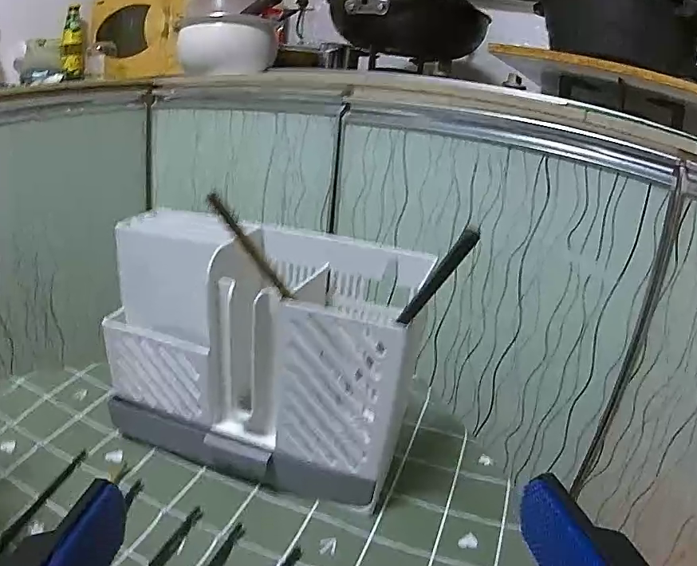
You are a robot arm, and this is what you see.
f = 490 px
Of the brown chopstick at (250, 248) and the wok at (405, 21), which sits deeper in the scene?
the wok
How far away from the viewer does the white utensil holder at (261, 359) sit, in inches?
approximately 12.7 in
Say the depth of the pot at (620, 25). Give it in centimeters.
approximately 60.5 cm
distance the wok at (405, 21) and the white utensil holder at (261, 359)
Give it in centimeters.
approximately 71.6 cm
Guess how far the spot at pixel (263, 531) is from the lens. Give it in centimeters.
approximately 31.2 cm
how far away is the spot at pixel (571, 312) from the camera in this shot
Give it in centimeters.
approximately 55.6 cm
